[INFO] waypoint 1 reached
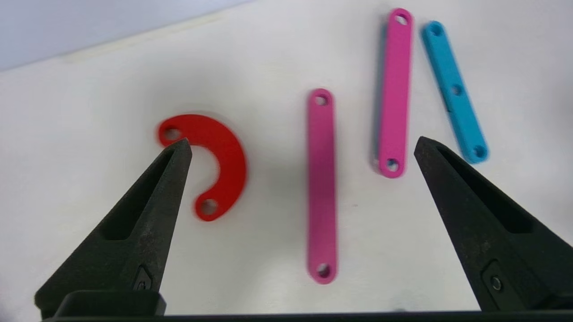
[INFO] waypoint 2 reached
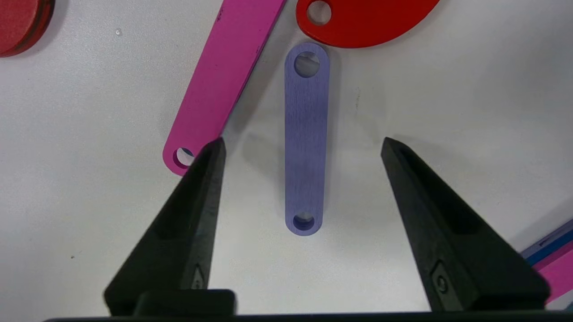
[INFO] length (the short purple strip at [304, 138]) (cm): 8.9
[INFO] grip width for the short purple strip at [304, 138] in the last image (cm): 1.8
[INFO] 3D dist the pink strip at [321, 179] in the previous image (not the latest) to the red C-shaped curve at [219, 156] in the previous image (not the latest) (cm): 6.7
